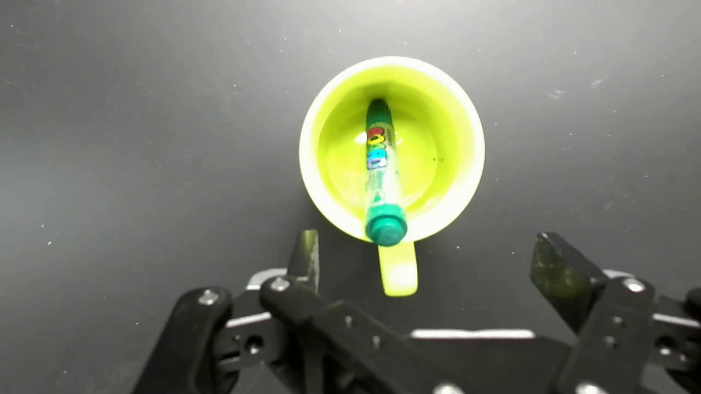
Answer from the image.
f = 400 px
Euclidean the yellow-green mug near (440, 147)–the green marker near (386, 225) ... 4.1 inches
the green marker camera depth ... 6.9 inches
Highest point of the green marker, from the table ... 4.3 inches
